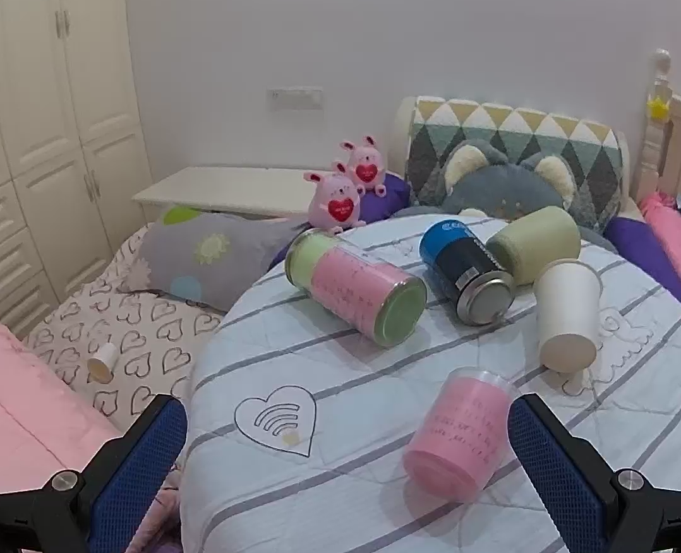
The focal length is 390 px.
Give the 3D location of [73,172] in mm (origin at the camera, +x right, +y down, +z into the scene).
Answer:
(-1265, -502, 1485)

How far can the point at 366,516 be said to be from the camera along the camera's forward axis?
0.703 ft

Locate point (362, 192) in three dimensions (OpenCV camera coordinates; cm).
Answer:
(6.0, -22.6, 102.6)

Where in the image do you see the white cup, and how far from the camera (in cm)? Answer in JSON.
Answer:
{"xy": [568, 315], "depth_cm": 29.2}

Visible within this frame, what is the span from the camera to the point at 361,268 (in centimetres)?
34.5

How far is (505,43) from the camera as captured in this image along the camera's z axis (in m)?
1.02

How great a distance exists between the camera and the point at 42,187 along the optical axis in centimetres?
133.6

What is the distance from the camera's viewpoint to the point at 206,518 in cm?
22.3

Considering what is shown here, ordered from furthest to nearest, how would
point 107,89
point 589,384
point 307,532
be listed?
point 107,89, point 589,384, point 307,532

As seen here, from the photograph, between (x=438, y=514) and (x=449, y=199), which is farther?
(x=449, y=199)

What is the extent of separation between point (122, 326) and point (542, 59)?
1.58m

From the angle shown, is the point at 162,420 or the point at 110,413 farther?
the point at 110,413

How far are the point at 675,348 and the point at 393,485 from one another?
1.121 ft

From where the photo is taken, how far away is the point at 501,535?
191 millimetres

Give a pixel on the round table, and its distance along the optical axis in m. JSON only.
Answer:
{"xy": [354, 533], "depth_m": 0.203}

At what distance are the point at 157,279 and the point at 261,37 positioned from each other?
1018mm

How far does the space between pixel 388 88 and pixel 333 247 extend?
1117mm

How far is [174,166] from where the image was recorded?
1878 millimetres

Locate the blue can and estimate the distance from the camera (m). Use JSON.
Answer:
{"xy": [467, 274], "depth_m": 0.351}

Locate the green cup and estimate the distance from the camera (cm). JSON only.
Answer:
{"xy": [534, 244], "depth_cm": 39.0}

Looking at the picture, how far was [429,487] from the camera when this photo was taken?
0.22 metres

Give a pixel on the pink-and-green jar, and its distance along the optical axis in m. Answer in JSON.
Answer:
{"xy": [357, 286], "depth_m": 0.337}

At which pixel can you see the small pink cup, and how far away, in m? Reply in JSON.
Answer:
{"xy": [458, 442], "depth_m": 0.203}
